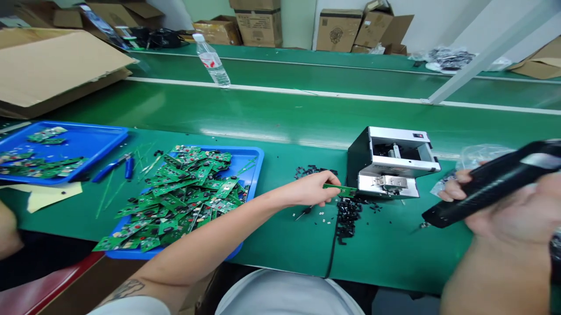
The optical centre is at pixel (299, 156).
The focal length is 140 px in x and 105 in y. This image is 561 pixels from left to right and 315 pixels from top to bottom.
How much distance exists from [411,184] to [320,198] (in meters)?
0.232

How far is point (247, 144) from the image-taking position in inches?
17.89

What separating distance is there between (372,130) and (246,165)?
35.1 cm

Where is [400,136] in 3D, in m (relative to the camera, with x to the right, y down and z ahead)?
(0.216, -0.058, 0.295)

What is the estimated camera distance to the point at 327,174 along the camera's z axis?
10.92 inches

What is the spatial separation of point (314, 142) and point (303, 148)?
54 mm

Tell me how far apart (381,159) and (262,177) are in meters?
0.300

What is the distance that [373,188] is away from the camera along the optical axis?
0.300 m

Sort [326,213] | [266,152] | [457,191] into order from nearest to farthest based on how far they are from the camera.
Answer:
[457,191]
[326,213]
[266,152]

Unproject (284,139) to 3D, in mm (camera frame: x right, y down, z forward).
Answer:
(-51, -79, 473)

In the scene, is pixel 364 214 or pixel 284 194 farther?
pixel 364 214

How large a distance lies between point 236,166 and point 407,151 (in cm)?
45.3

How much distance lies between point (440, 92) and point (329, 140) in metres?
0.573

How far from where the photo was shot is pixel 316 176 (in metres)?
0.247

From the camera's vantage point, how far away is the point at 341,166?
1.359 feet

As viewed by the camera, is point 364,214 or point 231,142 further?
point 231,142

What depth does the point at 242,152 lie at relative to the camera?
1.426 feet

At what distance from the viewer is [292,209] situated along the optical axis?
13.48 inches

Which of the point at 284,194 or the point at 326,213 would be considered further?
the point at 326,213

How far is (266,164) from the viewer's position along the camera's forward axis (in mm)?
416

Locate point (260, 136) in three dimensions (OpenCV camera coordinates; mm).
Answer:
(-137, -95, 481)

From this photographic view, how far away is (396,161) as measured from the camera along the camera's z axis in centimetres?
26.3

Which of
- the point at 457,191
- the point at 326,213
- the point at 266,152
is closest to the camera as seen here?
the point at 457,191
